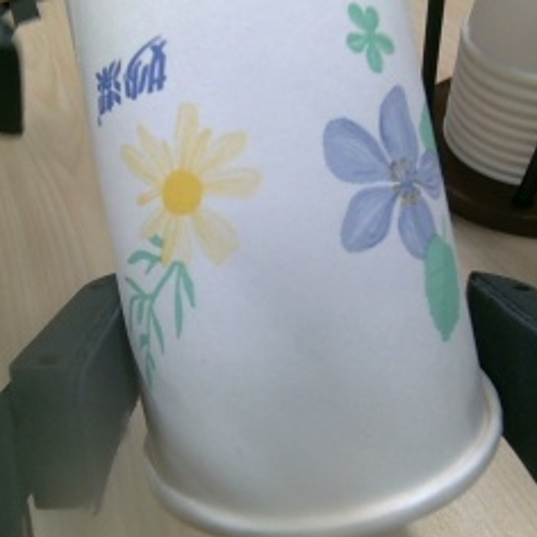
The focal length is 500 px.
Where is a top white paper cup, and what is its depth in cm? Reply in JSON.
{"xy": [324, 410], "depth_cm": 5.3}
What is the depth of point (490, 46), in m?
0.173
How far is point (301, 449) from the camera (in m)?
0.053
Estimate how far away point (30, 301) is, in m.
0.208
